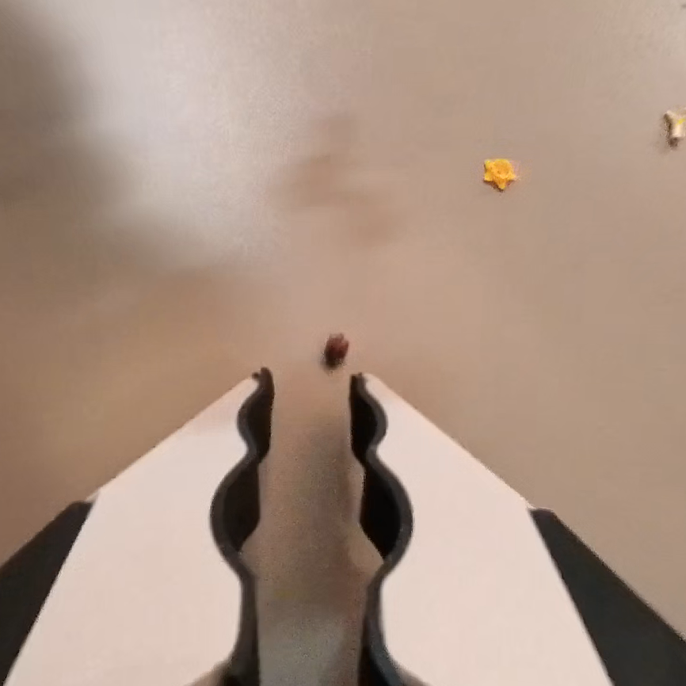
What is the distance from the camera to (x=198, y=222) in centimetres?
17.8

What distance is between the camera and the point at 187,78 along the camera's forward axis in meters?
0.20

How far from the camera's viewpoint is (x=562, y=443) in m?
0.18

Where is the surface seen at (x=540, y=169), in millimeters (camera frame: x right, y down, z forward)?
(61, -51, 213)

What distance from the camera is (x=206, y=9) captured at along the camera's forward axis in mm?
206

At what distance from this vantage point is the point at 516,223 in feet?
0.67

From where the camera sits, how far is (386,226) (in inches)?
7.55

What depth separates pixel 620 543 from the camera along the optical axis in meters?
0.17

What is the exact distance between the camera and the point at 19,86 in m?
0.18

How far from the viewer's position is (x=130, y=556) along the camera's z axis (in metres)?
0.08
